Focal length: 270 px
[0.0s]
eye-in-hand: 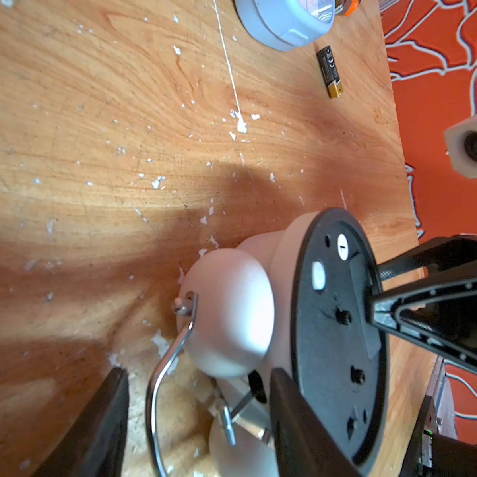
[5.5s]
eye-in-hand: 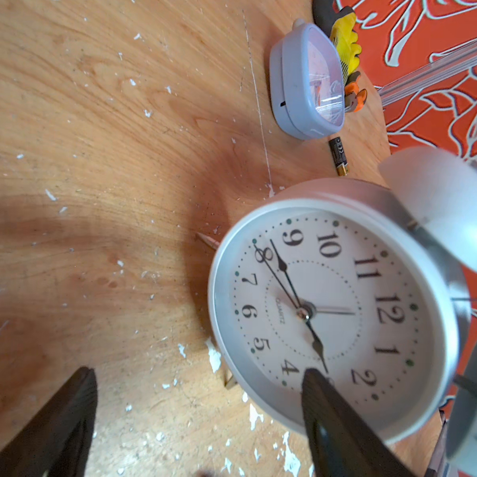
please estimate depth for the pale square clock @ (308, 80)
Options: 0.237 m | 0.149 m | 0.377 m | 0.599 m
0.237 m
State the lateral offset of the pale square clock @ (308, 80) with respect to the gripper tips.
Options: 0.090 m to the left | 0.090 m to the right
0.090 m to the right
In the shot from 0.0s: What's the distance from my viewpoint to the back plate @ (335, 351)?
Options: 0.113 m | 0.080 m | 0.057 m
0.113 m
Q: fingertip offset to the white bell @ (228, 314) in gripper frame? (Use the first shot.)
0.008 m to the right, then 0.019 m up, then 0.011 m forward.
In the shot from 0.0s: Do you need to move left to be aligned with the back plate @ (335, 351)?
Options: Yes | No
No
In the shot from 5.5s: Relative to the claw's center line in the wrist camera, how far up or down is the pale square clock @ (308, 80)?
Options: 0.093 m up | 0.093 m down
0.093 m up
